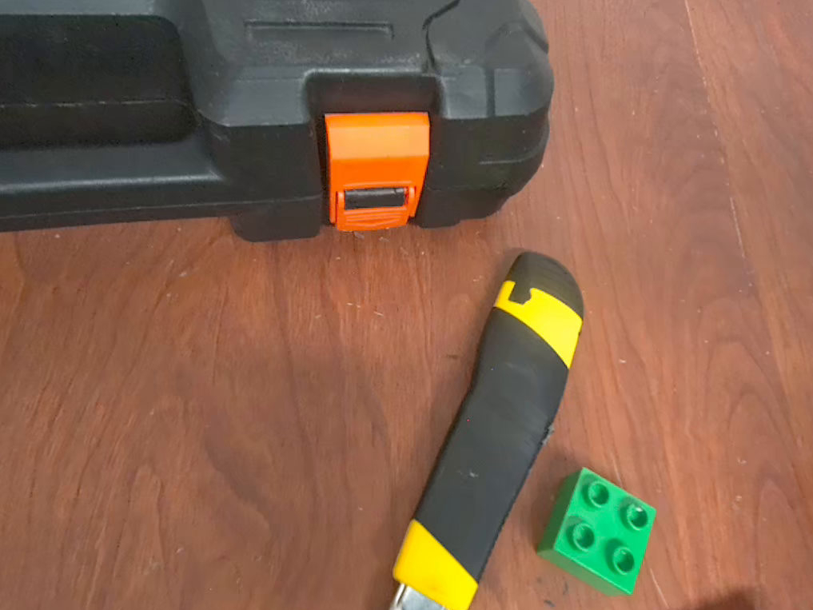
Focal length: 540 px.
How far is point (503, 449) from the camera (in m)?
0.203
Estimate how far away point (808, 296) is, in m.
0.279
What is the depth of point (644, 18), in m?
0.337
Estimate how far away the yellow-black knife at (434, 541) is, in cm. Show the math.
True size: about 3.0 cm
Edges: (406, 531), (488, 562)
Apparent size = sqrt((488 - 406)^2 + (562 - 531)^2) = 88 px
Distance = focal length * true size / apparent size = 540 * 3.0 / 88 = 18.4 cm
